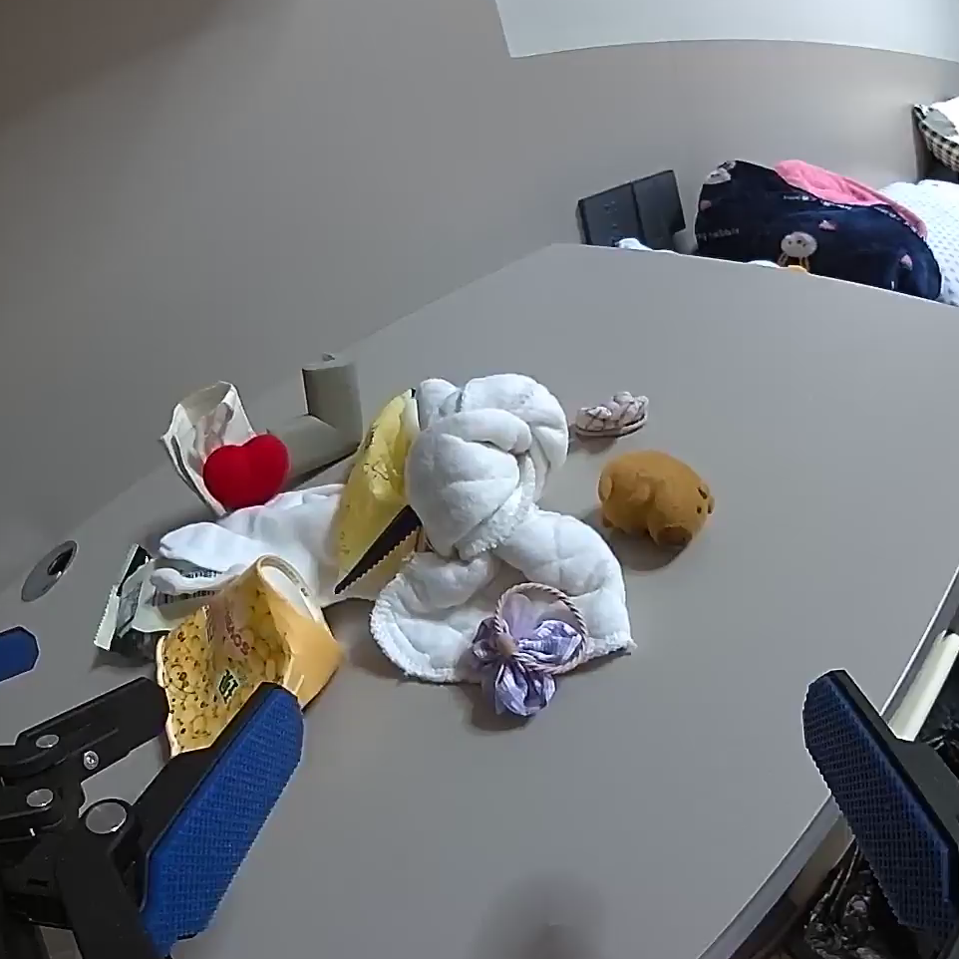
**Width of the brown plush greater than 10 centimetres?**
no

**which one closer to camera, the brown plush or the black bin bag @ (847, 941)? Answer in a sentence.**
The brown plush sits closer.

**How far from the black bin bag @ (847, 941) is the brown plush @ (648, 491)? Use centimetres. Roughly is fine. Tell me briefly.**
Close to 63 centimetres.

